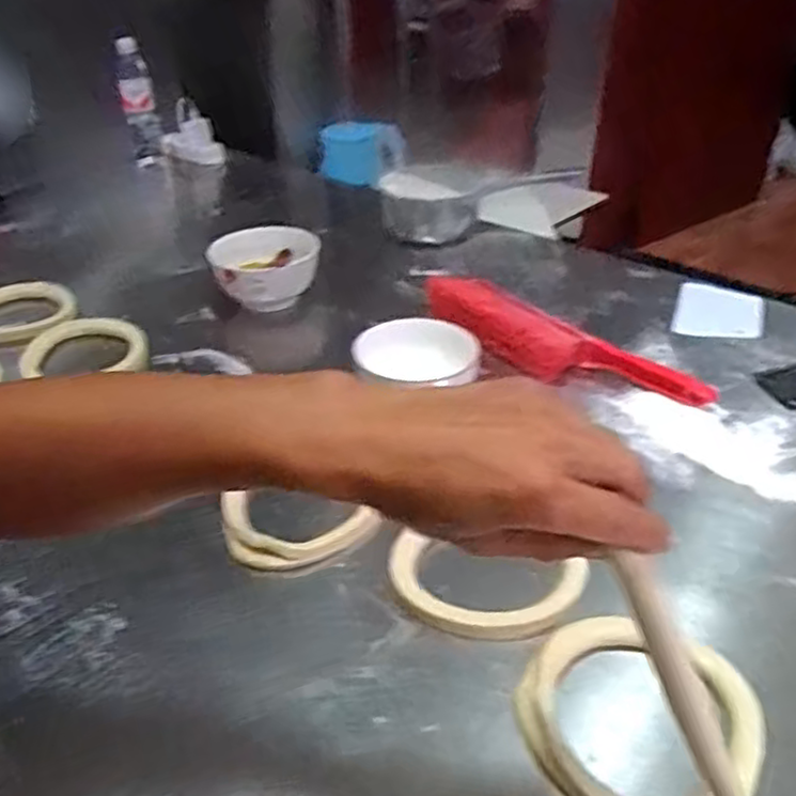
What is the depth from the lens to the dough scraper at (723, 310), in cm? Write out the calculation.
Edge pixels: (674, 308), (764, 321)
Actual size parallel to the image plane ~ 12.4 cm
Apparent size = sqrt((764 - 674)**2 + (321 - 308)**2) = 91 px
Focal length ~ 730 px
Depth = focal length * actual size / apparent size = 730 * 12.4 / 91 = 99.5 cm
